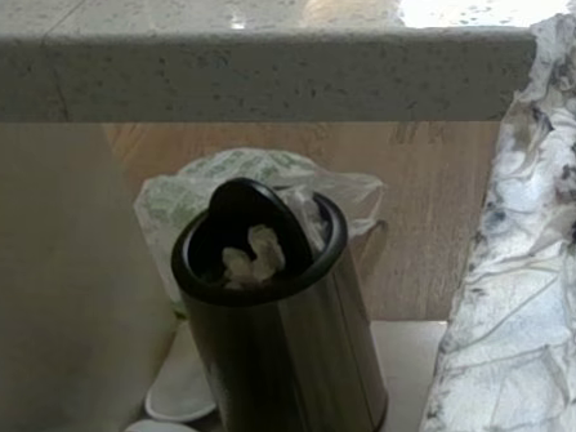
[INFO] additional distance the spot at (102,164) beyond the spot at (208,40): 87.0 cm.
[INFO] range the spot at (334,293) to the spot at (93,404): 35.0 cm.
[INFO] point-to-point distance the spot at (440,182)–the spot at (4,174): 87.1 cm.
